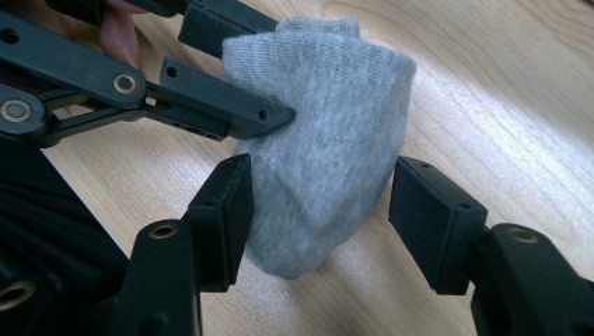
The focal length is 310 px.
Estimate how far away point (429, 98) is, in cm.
11.5
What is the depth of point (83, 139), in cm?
14.1
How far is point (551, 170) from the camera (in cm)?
10.6
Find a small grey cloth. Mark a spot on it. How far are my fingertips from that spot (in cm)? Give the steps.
Where the fingertips would meet: pixel (320, 185), depth ≈ 11.2 cm
Small grey cloth: pixel (324, 158), depth ≈ 7.7 cm
Forward = object depth − fingertip depth = 7.7 − 11.2 = -3.5 cm
Right of the fingertips ≈ -0.2 cm
Down from the fingertips ≈ -0.9 cm
Distance = √(forward² + right² + down²) = √((-3.5)² + (-0.2)² + (-0.9)²) = 3.6 cm
